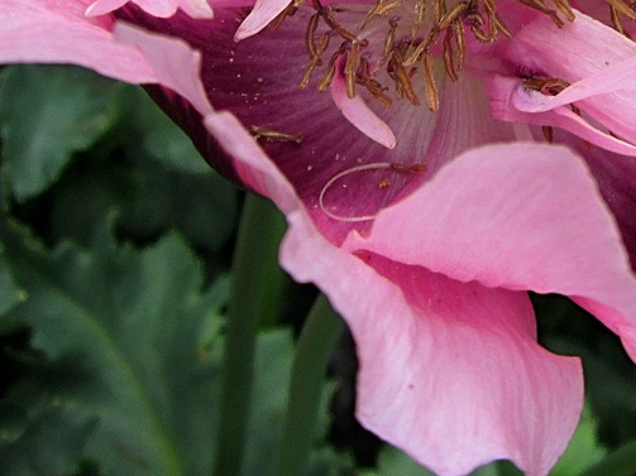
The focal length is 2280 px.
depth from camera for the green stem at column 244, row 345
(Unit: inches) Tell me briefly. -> 8.4 in.
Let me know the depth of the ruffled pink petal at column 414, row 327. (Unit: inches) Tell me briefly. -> 6.2 in.
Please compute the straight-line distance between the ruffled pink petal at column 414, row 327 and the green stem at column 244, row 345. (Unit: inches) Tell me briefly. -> Roughly 2.4 in.
